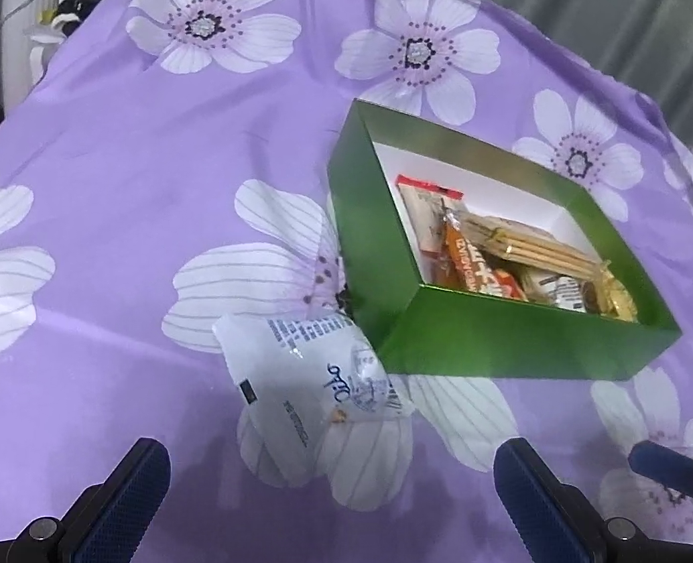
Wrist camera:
point (580, 224) vs point (79, 441) nearer camera:
point (79, 441)
measured distance point (247, 243) to point (79, 441):
15 centimetres
viewer distance to point (58, 228):
20 centimetres
point (247, 243) depth:
25 centimetres
point (36, 301) / point (574, 98) distance:
69 centimetres
depth order point (574, 98) vs point (36, 301) - farther:
point (574, 98)
point (610, 108) depth estimate:
52 centimetres
